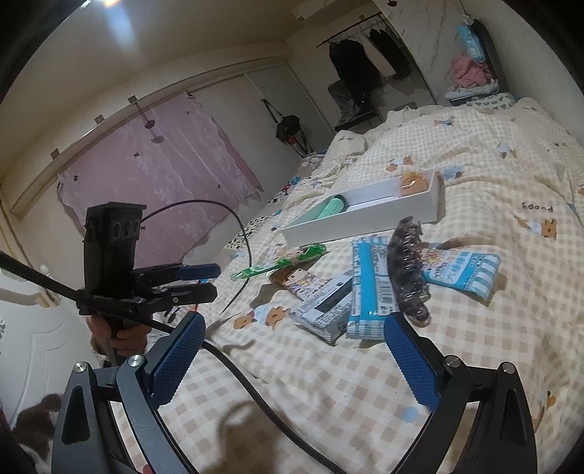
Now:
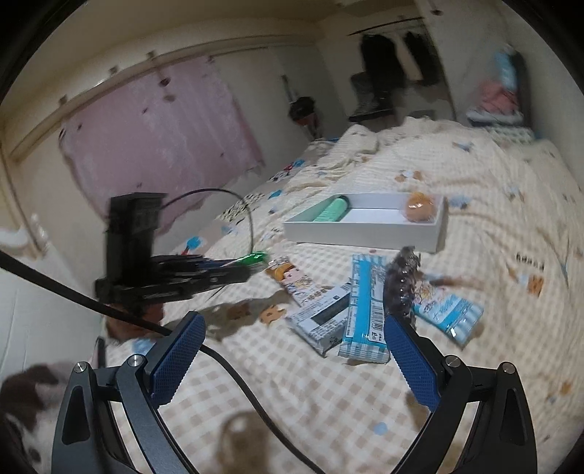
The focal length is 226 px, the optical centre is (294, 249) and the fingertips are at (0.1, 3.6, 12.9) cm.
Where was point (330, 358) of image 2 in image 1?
[341, 345]
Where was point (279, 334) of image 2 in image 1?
[285, 332]
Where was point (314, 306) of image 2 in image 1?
[317, 296]
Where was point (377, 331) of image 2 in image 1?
[387, 304]
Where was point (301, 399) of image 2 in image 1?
[311, 393]
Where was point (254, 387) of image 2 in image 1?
[260, 388]
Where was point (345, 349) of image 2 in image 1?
[354, 329]
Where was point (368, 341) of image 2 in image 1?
[378, 317]
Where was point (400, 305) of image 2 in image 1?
[407, 273]
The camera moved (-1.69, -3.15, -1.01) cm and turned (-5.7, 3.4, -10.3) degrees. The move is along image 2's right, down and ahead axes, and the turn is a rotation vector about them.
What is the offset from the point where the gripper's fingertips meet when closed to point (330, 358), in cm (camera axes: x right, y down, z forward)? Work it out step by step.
Match in image 1: (341, 345)
Lens distortion: too large to triangulate
Depth by eye ≈ 16.7 cm
Right of the camera ≈ 3.0 cm
Down from the camera ≈ 8.9 cm
Offset = (right, down, depth) - fingertips = (3.0, 8.9, 16.7) - (0.1, 3.6, 12.9) = (2.9, 5.3, 3.8) cm
Would the fingertips close on that exact spot? no
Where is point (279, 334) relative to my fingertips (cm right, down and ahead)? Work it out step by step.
Match in image 1: (285, 332)
Lens distortion: small
Corrected for the turn = (285, 332) rotated by (5.7, -3.4, 10.3) degrees = (260, 304)
Parallax in y = 304 - 334 = -30 px
Pixels from centre = 304 - 249 = 55 px
Depth = (focal length · move down - pixels from centre · move ahead) / parallax = (226 · (-3.15) - 55 · (-1.01)) / (-30) = (-711.9 - (-55.55)) / (-30) = -656.35 / (-30) = 21.9 cm
Right of the camera ≈ -1.5 cm
Down from the camera ≈ 8.7 cm
Offset = (right, down, depth) - fingertips = (-1.5, 8.7, 21.9) - (0.1, 3.6, 12.9) = (-1.6, 5.1, 9.0) cm
Would the fingertips close on that exact spot? no
